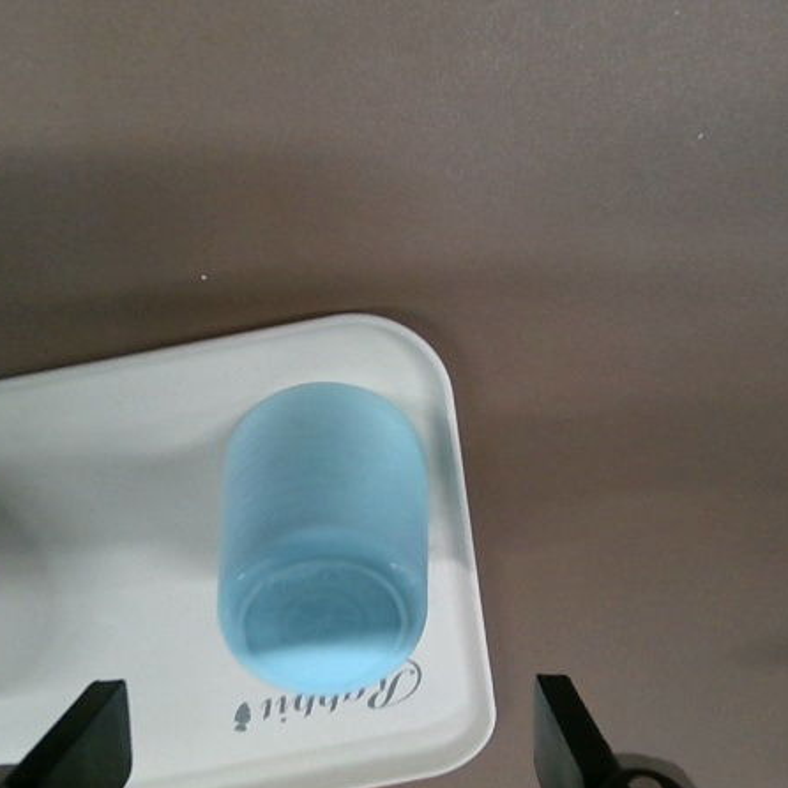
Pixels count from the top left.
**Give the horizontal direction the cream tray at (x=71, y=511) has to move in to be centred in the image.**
Right.

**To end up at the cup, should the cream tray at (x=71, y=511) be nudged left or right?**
Right.

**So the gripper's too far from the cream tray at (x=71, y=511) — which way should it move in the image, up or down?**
Up.

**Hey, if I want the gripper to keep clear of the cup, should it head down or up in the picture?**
Down.

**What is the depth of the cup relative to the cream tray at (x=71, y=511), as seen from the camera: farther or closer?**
Closer.

